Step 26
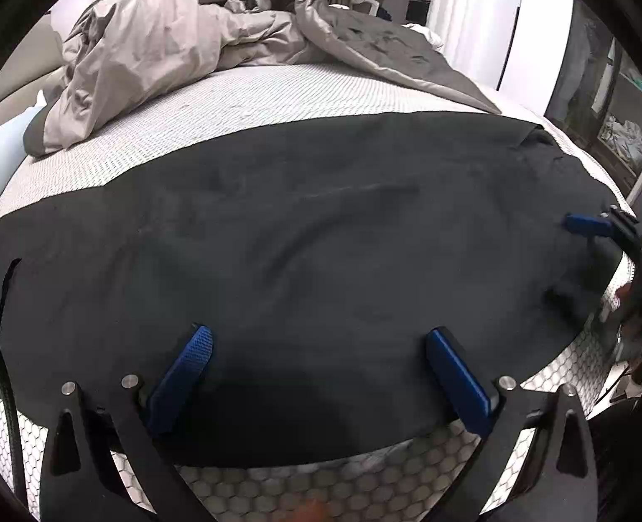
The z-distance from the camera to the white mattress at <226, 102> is 14.0 inches.
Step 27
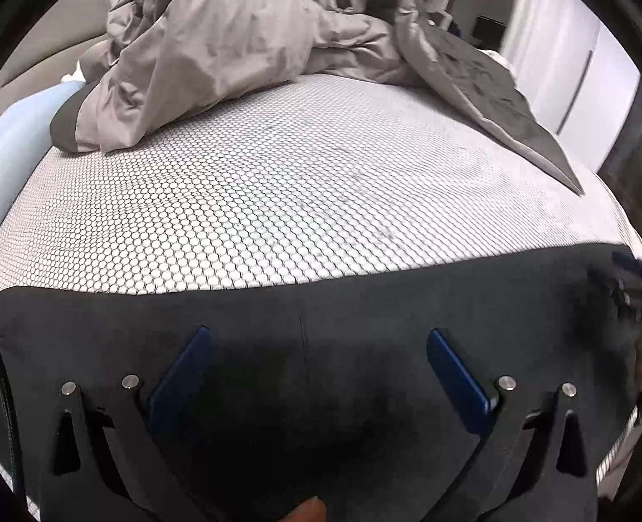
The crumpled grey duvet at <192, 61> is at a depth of 8.0 inches.
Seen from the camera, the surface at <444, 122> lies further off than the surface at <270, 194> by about 7.1 inches.
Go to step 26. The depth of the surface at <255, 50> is 20.7 inches.
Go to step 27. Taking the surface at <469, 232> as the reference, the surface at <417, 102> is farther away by 8.7 inches.
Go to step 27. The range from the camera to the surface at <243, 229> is 8.6 inches.
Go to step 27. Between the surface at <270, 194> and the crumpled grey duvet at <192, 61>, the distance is 7.9 inches.
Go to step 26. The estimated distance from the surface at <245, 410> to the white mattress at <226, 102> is 17.5 inches.
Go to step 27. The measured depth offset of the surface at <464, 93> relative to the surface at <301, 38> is 2.9 inches.
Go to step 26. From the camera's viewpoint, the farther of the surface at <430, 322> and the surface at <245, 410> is the surface at <430, 322>.
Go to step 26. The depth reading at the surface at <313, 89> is 16.4 inches.
